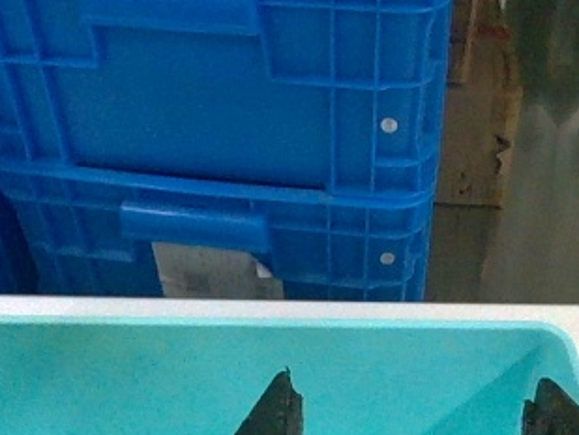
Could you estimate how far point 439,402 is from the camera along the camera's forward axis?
1.131ft

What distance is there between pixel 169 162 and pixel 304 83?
11.7 centimetres

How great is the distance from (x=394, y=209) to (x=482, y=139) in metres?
0.491

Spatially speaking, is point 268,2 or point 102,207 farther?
point 102,207

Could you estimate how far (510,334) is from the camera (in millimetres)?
321

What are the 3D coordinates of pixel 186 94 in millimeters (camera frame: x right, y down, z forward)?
(-64, -77, 478)

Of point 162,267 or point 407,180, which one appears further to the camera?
point 162,267

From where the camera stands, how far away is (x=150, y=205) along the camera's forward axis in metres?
0.524

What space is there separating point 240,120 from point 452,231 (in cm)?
55.5

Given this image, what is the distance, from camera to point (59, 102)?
1.643 feet

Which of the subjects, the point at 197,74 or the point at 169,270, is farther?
the point at 169,270

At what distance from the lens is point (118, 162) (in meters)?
0.523

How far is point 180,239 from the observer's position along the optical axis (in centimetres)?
52.8

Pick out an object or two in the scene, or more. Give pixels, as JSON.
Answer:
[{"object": "blue box", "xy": [14, 379]}]

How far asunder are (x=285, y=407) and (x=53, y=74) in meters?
0.443

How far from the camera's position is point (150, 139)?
50.6cm

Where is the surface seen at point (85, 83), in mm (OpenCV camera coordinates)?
(-129, -85, 488)

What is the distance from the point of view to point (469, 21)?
0.853 m
